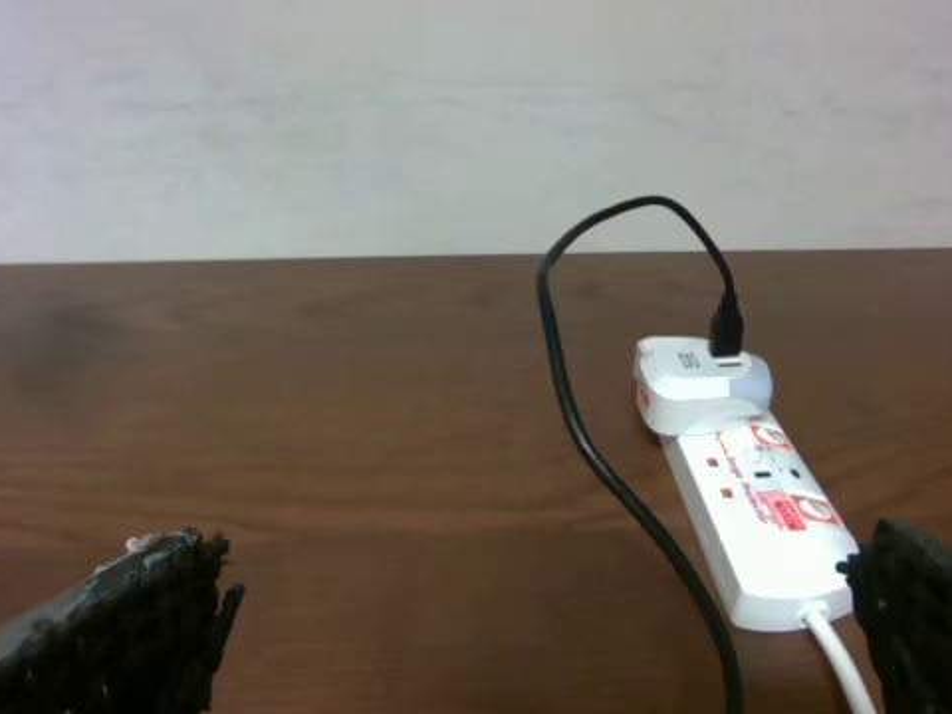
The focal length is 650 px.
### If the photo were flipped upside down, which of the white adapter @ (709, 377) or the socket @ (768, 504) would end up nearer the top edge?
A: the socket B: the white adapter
A

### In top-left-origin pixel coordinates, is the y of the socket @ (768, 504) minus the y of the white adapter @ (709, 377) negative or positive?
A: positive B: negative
A

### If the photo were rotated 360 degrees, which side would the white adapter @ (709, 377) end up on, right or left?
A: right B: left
A

